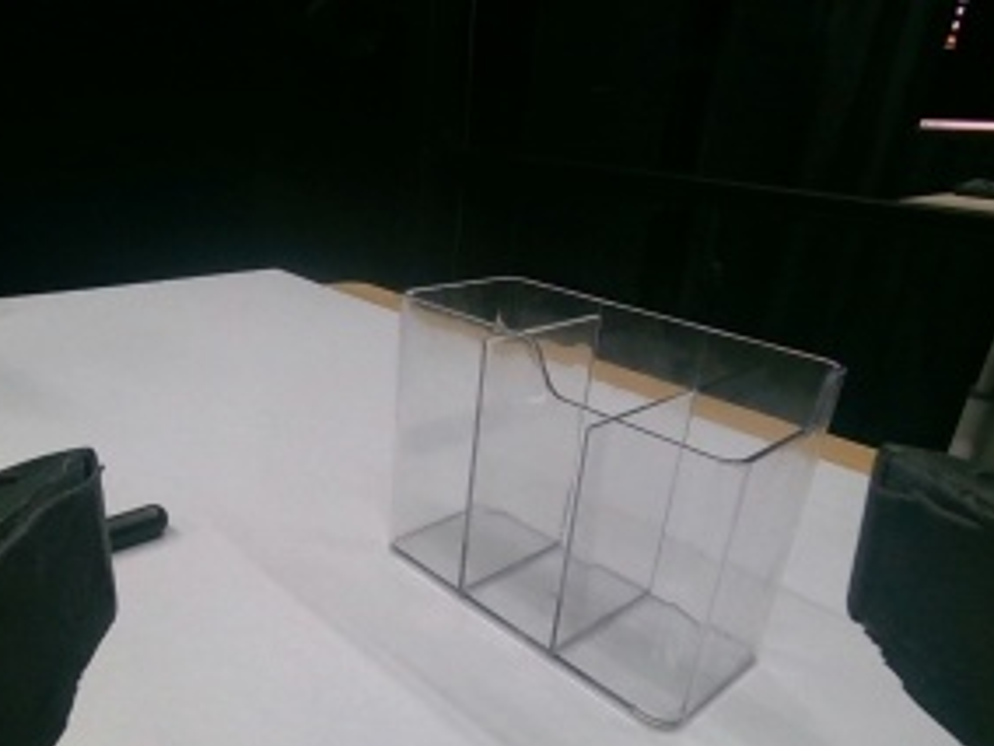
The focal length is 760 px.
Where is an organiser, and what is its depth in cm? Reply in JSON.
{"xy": [607, 481], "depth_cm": 20.9}
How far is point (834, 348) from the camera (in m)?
1.92
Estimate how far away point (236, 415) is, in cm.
41.4
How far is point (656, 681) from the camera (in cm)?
21.5
